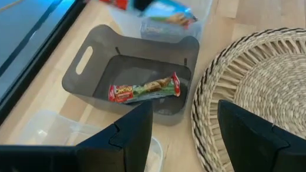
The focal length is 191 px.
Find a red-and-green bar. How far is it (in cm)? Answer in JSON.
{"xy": [145, 90], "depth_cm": 33.4}
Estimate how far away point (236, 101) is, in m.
0.322
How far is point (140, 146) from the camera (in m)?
0.078
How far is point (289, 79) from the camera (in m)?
0.330
